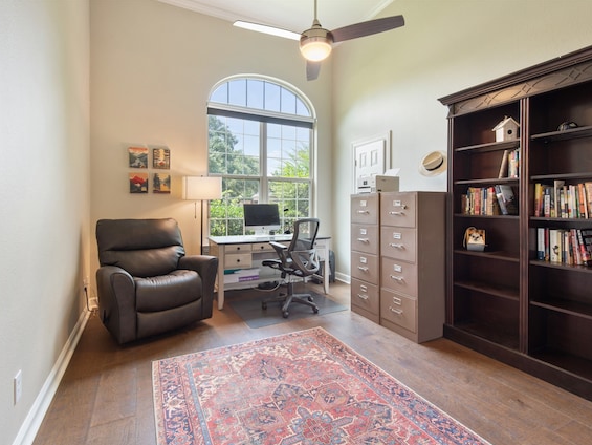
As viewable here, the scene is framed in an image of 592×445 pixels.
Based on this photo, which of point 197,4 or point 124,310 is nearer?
point 124,310

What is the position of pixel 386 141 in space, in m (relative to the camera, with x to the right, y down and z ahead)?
(1.09, -0.98, 3.88)

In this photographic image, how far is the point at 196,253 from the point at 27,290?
259cm

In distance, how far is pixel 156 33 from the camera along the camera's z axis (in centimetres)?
381

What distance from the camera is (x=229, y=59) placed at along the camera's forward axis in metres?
4.25

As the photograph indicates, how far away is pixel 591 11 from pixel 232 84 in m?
3.65

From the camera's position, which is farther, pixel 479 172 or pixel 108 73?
pixel 108 73

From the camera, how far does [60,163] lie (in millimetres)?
2254

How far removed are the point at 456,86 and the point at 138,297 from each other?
3.38 meters

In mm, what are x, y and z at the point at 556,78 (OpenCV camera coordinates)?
(1656, -914, 2046)

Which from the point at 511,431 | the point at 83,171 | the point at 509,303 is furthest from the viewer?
the point at 83,171

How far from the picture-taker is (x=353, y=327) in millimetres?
2993

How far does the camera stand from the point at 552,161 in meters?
2.31

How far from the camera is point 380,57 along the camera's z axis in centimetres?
396

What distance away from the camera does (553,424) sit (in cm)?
168

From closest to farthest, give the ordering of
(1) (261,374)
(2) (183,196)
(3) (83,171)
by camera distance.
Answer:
1. (1) (261,374)
2. (3) (83,171)
3. (2) (183,196)

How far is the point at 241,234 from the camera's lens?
443cm

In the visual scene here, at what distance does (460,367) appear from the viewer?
7.47 feet

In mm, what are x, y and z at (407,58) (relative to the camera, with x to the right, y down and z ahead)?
(1239, -1831, 3580)

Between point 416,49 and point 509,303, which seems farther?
point 416,49

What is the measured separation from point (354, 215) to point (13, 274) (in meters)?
2.79

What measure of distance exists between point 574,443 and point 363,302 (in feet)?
6.21

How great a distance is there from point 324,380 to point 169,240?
2.11m
